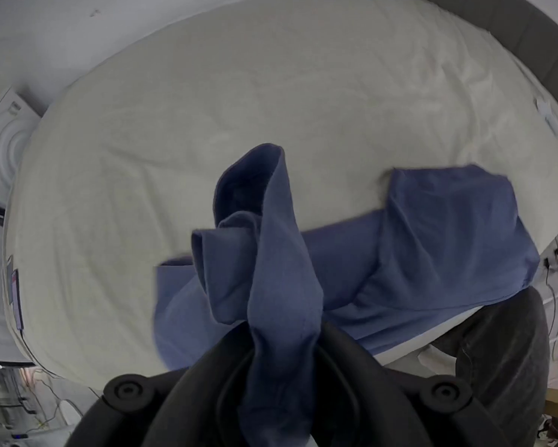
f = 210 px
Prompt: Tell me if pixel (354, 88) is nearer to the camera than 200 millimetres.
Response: No

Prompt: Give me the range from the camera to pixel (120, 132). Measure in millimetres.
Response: About 298 millimetres

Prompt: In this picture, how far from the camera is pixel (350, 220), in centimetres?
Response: About 20.9 centimetres

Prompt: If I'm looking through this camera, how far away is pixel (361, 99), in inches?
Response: About 10.1 inches

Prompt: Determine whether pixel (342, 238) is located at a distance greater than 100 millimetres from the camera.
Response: Yes

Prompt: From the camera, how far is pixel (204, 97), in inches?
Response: About 11.4 inches

